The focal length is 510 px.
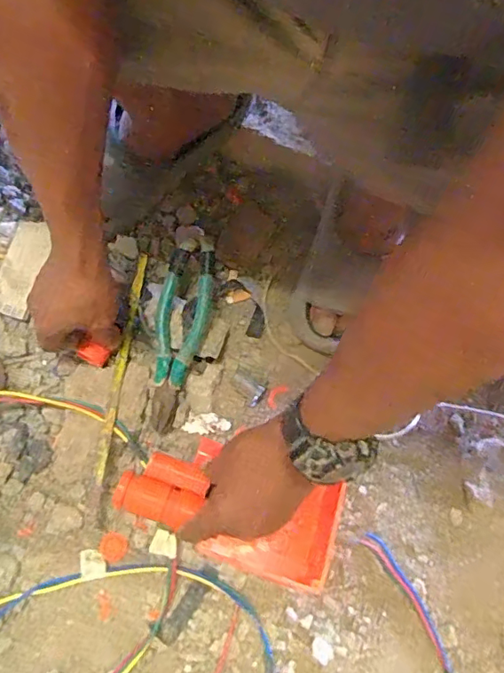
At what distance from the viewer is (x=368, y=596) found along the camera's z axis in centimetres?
53.3

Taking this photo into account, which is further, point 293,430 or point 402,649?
point 402,649

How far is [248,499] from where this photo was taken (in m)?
0.411

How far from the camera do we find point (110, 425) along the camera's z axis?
0.538 m

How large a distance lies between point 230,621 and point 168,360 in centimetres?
27.9

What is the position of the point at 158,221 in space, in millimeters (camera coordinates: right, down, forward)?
(-116, -142, 627)

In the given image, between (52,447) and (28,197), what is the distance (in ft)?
0.986

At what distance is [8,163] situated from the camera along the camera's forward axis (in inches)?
24.47

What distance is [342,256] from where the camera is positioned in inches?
23.18

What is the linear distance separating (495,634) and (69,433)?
488 mm

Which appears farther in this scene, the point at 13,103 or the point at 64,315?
the point at 64,315

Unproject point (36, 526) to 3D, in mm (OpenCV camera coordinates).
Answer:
(-231, 204, 543)

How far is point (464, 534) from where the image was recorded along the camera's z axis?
21.32 inches

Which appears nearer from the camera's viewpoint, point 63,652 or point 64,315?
point 64,315

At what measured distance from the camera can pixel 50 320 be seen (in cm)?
47.0

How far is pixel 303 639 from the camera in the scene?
20.37 inches

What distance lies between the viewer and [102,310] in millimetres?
476

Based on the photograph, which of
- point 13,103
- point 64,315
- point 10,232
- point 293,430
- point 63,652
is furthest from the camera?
point 10,232

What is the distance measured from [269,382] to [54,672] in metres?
0.365

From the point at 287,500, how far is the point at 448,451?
0.238m

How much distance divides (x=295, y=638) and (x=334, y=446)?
0.931 ft

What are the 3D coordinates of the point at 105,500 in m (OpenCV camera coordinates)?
(-0.159, 0.177, 0.548)

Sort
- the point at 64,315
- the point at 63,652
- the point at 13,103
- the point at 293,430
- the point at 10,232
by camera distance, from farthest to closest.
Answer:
the point at 10,232 → the point at 63,652 → the point at 64,315 → the point at 293,430 → the point at 13,103
